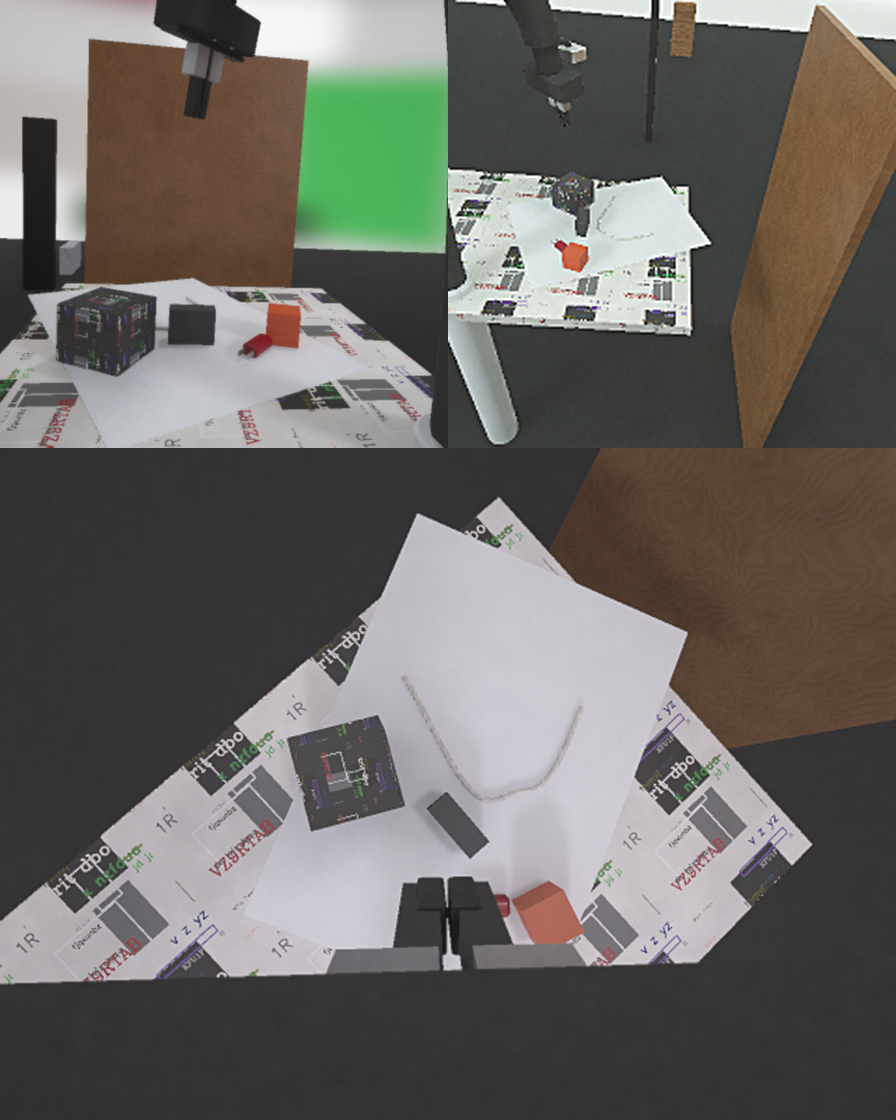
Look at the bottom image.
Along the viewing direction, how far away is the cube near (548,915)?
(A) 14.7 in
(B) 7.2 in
A
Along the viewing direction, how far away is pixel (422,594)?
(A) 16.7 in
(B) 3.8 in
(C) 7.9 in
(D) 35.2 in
A
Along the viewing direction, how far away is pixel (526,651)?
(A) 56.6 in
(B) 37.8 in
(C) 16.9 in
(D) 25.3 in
C
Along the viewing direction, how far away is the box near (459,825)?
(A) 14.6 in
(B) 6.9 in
A
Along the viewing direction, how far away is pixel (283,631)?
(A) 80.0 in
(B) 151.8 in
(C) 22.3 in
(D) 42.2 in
D
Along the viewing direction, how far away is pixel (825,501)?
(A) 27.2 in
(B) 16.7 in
B
